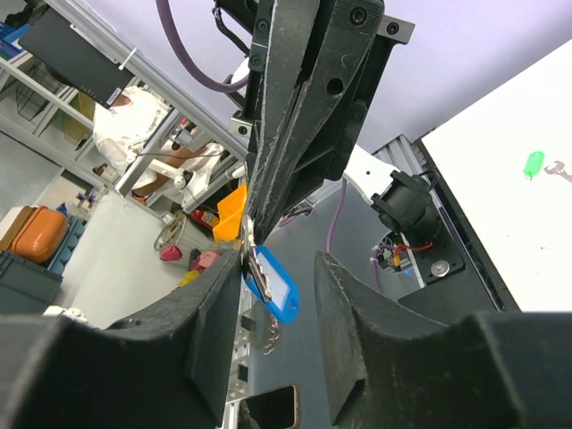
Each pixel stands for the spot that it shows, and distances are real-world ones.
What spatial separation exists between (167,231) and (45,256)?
3.209 feet

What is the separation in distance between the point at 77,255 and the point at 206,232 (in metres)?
0.97

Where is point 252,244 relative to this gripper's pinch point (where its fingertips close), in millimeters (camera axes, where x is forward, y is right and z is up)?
(1, -11, 6)

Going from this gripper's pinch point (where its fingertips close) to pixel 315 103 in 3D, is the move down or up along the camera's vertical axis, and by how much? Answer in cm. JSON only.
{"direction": "up", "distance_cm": 7.0}

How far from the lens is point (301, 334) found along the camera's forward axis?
2.309ft

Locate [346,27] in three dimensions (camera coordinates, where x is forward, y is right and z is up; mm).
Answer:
(158, 28, 84)

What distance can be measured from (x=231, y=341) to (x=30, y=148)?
3.26 m

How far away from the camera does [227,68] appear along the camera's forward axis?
69.5cm

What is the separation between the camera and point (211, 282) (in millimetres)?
103

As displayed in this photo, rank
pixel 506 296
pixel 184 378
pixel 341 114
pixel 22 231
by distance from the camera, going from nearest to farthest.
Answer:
pixel 184 378, pixel 341 114, pixel 506 296, pixel 22 231

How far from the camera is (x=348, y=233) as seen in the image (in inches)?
30.27

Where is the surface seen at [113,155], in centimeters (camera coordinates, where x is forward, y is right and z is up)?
(138.1, -67.5, 23.0)

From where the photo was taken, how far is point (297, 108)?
0.16 metres

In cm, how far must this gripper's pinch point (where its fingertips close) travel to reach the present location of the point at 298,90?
7.8

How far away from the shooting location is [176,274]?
2.85 meters

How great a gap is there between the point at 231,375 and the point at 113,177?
251.2cm

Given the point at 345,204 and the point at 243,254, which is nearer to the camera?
the point at 243,254

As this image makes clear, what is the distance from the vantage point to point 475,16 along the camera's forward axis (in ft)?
2.14

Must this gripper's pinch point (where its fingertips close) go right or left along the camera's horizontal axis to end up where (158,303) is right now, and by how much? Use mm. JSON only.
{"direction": "left", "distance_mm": 29}

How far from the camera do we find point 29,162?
2.63 metres

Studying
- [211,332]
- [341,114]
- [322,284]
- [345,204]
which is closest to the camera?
[211,332]

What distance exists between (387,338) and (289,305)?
12.2 cm

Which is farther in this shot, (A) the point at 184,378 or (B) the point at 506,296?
(B) the point at 506,296

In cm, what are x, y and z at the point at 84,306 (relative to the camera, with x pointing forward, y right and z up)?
(215.7, -123.5, -57.4)

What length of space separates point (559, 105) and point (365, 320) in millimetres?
708

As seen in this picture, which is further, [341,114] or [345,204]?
[345,204]

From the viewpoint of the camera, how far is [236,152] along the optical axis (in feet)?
2.61
